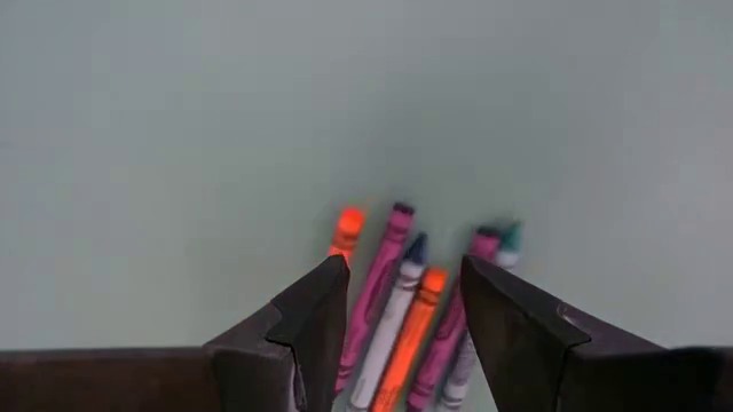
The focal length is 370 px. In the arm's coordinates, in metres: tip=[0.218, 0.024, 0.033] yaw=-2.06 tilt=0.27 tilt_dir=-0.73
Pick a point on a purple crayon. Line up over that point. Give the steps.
Purple crayon: pixel (364, 314)
Where the gripper would land: (394, 256)
Error right in the picture ≈ -0.011 m
Error up in the picture ≈ -0.023 m
Picture right, in the arm's axes = (cos(yaw), sin(yaw)) = (cos(-2.06), sin(-2.06)) = (-0.470, -0.883)
Picture up, in the arm's axes = (-sin(yaw), cos(yaw)) = (0.883, -0.470)
Move = error right · picture right + error up · picture up = -0.011 · (-0.470, -0.883) + (-0.023) · (0.883, -0.470) = (-0.015, 0.021) m
Goal = tip + move = (0.218, 0.024) + (-0.015, 0.021) = (0.203, 0.045) m
Distance to move = √((-0.015)² + 0.021²) = 0.026 m
Lined up before the move (within 0.02 m)? 0.026 ≥ 0.02, so no
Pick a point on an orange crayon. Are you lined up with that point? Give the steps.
Orange crayon: pixel (420, 313)
Where the gripper would land: (394, 256)
Error right in the picture ≈ 0.010 m
Error up in the picture ≈ -0.021 m
Picture right, in the arm's axes = (cos(yaw), sin(yaw)) = (cos(-2.06), sin(-2.06)) = (-0.470, -0.883)
Picture up, in the arm's axes = (-sin(yaw), cos(yaw)) = (0.883, -0.470)
Move = error right · picture right + error up · picture up = 0.010 · (-0.470, -0.883) + (-0.021) · (0.883, -0.470) = (-0.023, 0.001) m
Goal = tip + move = (0.218, 0.024) + (-0.023, 0.001) = (0.195, 0.025) m
Distance to move = √((-0.023)² + 0.001²) = 0.023 m
Lined up (within 0.02 m)? 0.023 ≥ 0.02, so no
